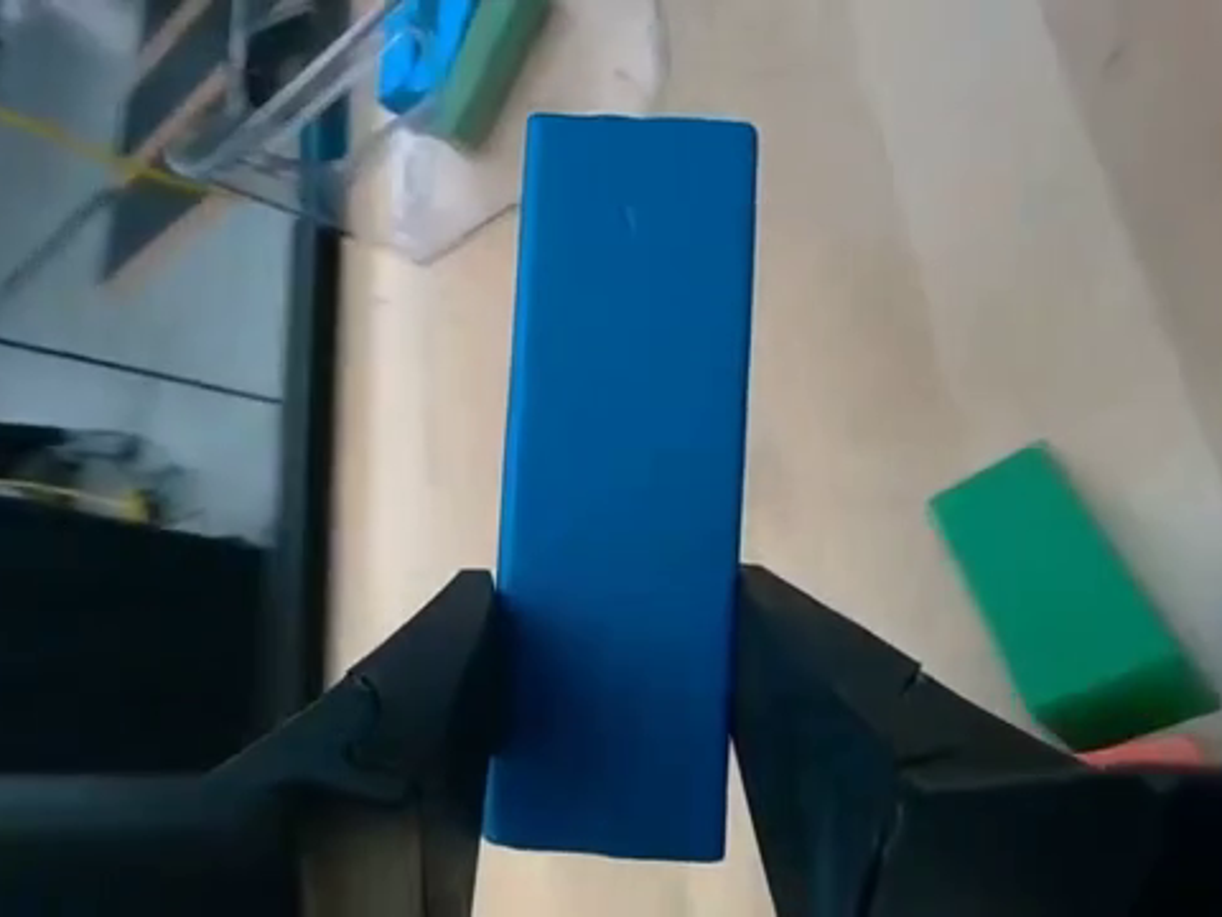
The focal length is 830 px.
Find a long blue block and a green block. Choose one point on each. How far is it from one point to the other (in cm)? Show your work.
Long blue block: pixel (622, 436), depth: about 9.6 cm
Green block: pixel (1060, 599), depth: about 16.8 cm
Offset across the image: about 10.3 cm
Depth offset = 16.8 - 9.6 = 7.2 cm
Distance = sqrt(offset across the image^2 + depth offset^2) = sqrt(10.3^2 + 7.2^2) = 12.6 cm
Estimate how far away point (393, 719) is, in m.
0.065
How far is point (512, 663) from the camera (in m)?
0.094
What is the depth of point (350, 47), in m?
0.247
